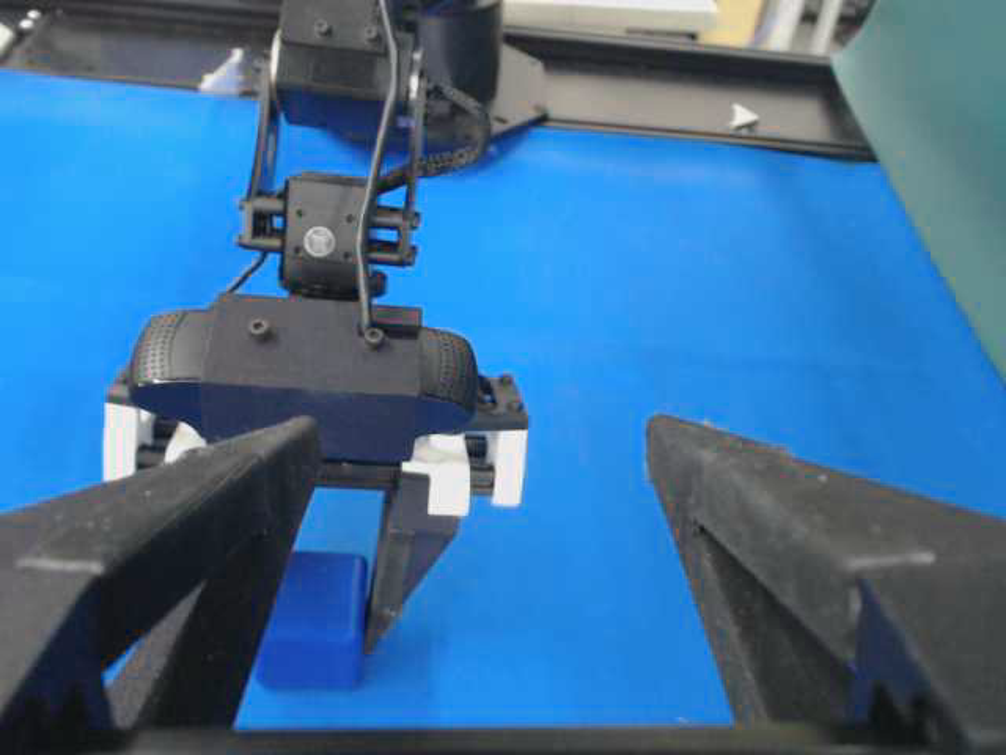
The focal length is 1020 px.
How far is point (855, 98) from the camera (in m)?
0.847
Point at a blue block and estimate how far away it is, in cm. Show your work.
Position in the image: (312, 645)
Edges: (308, 688), (316, 553)
Size in the image = sqrt((316 - 308)**2 + (688 - 553)**2) = 135 px
Actual size ~ 5.2 cm
Depth = focal length * actual size / size in the image = 1020 * 5.2 / 135 = 39.3 cm
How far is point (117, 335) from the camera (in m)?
0.542
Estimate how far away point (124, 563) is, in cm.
9.3
